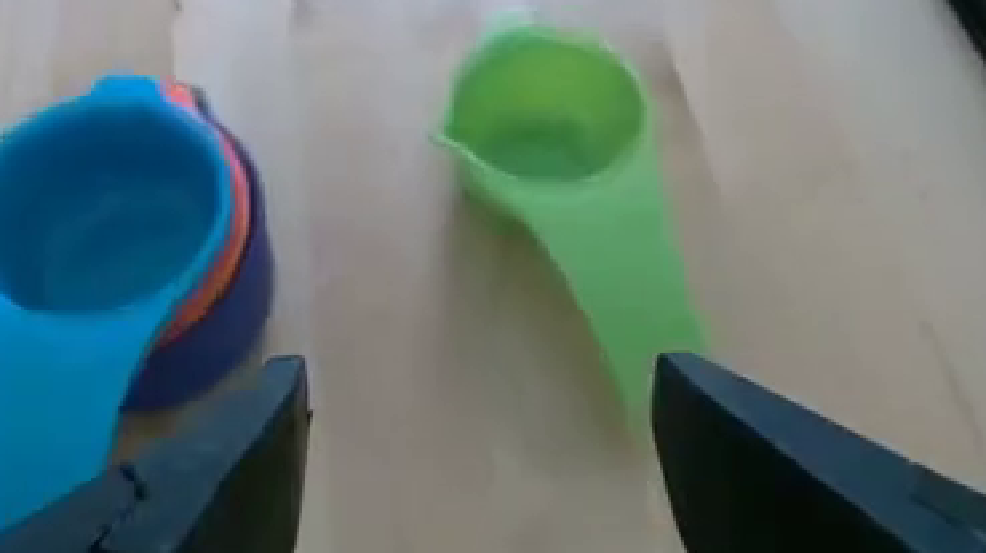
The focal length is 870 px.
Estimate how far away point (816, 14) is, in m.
0.332
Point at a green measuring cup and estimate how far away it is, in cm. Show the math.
Location: (546, 140)
Edges: (484, 40), (705, 346)
Size in pixels = sqrt((705 - 484)^2 + (346 - 40)^2) = 377 px
Physical size ≈ 12.0 cm
Distance = focal length * physical size / size in pixels = 870 * 12.0 / 377 = 27.7 cm
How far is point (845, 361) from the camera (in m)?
0.262
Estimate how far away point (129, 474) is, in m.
0.072
